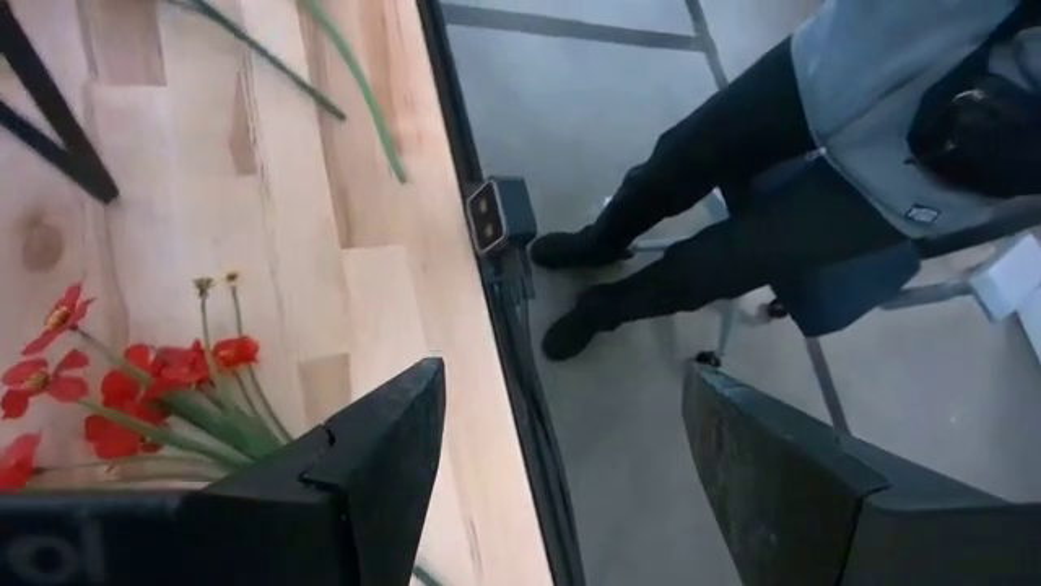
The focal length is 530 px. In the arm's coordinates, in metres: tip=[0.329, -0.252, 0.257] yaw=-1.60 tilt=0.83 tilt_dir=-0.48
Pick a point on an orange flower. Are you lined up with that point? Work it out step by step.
Orange flower: pixel (67, 314)
Going straight down, the gripper lands at: (365, 468)
Offset right in the picture ≈ -0.150 m
Offset up in the picture ≈ 0.059 m
Picture right, in the arm's axes = (cos(yaw), sin(yaw)) = (cos(-1.60), sin(-1.60)) = (-0.029, -1.000)
Picture up, in the arm's axes = (-sin(yaw), cos(yaw)) = (1.000, -0.029)
Move = offset right · picture right + offset up · picture up = -0.150 · (-0.029, -1.000) + 0.059 · (1.000, -0.029) = (0.063, 0.148) m
New position = tip + move = (0.329, -0.252) + (0.063, 0.148) = (0.392, -0.104) m
Distance to move = √(0.063² + 0.148²) = 0.161 m
Lined up (within 0.02 m)? 0.161 ≥ 0.02, so no
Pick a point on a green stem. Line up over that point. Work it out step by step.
Green stem: pixel (378, 113)
Going straight down, the gripper lands at: (365, 468)
Offset right in the picture ≈ -0.021 m (as if seen from straight overhead; perspective puts the point's pixel right of the landing spot)
Offset up in the picture ≈ 0.251 m
Picture right, in the arm's axes = (cos(yaw), sin(yaw)) = (cos(-1.60), sin(-1.60)) = (-0.029, -1.000)
Picture up, in the arm's axes = (-sin(yaw), cos(yaw)) = (1.000, -0.029)
Move = offset right · picture right + offset up · picture up = -0.021 · (-0.029, -1.000) + 0.251 · (1.000, -0.029) = (0.252, 0.014) m
New position = tip + move = (0.329, -0.252) + (0.252, 0.014) = (0.581, -0.238) m
Distance to move = √(0.252² + 0.014²) = 0.252 m
Lined up already (within 0.02 m)? 0.252 ≥ 0.02, so no
